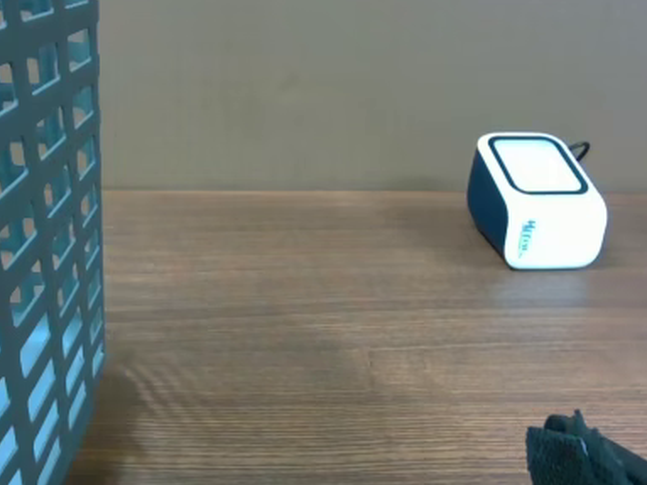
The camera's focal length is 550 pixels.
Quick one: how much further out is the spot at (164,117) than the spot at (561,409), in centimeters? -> 22
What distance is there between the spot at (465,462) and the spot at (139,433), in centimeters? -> 19
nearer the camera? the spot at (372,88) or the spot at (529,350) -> spot at (529,350)
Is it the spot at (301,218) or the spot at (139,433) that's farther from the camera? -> spot at (301,218)
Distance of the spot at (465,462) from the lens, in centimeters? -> 31
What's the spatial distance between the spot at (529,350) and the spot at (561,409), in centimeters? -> 6
